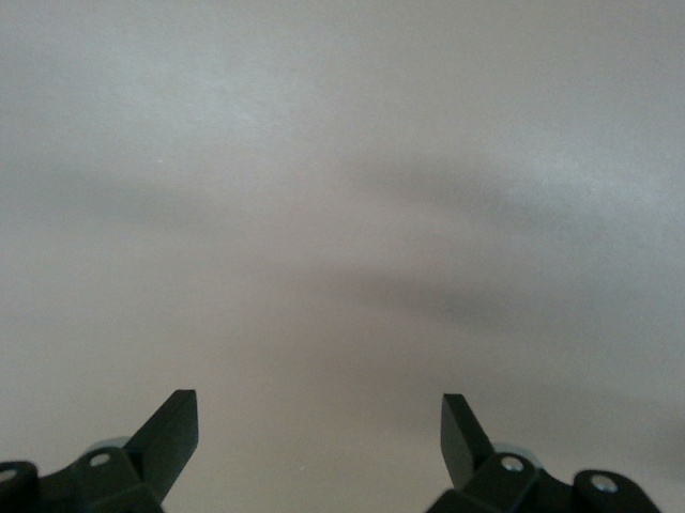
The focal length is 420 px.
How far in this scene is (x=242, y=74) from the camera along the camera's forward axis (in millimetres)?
342

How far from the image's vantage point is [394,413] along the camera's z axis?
433 mm

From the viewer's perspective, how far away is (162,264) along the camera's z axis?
389 mm

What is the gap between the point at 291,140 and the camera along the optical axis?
35.7 cm

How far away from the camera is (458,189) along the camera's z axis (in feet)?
1.206

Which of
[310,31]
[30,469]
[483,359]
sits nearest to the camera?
[30,469]

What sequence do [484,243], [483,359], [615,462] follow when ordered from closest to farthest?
[484,243], [483,359], [615,462]

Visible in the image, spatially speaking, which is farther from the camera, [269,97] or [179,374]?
[179,374]

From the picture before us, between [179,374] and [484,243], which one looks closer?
[484,243]

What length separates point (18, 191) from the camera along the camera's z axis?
371 mm

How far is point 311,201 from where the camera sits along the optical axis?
37.2cm

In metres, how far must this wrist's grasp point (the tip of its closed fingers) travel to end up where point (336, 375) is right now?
0.262

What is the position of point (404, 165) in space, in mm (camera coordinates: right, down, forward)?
(51, -84, 362)

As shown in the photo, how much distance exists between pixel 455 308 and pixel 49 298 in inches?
15.49

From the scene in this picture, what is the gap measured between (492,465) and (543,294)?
326 mm

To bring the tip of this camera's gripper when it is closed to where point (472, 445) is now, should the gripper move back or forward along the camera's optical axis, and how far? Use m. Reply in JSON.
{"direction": "back", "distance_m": 0.047}

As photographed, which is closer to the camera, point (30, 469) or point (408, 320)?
point (30, 469)

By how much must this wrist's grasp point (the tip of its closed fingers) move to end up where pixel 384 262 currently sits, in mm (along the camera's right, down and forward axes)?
(46, -61, 223)

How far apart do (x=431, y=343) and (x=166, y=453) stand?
31.8 centimetres

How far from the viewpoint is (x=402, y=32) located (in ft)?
1.090

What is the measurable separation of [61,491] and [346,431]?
0.369 m

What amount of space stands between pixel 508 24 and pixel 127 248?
38.3cm

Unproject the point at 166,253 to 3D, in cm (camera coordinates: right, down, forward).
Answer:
(-16.8, -0.7, 38.6)

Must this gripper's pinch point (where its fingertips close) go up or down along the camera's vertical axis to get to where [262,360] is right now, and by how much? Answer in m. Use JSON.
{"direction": "down", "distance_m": 0.038}

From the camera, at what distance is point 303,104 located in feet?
1.143

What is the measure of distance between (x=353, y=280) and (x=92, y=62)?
11.36 inches

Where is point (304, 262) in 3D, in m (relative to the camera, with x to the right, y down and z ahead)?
(-0.039, 0.001, 0.387)
